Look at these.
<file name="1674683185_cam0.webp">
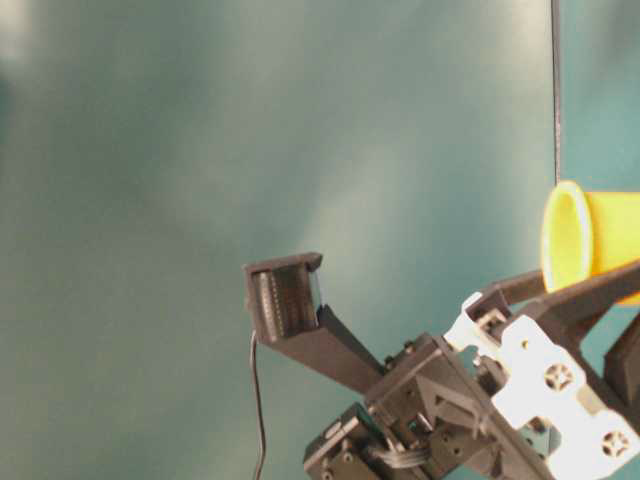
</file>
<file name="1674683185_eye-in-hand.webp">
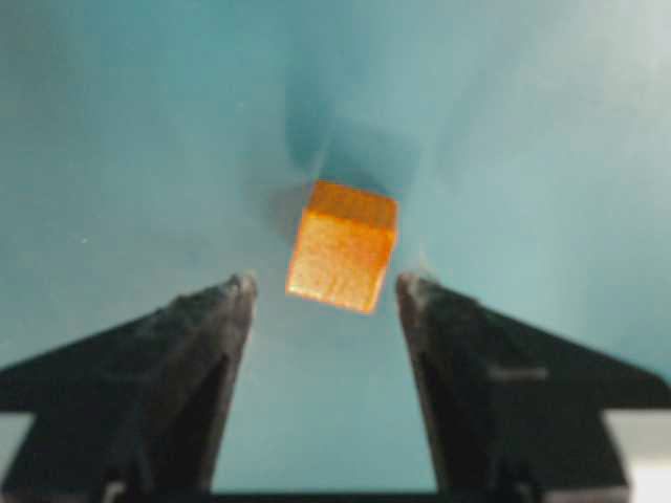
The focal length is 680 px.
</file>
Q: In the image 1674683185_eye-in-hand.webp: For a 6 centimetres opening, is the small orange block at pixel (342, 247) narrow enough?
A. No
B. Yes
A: B
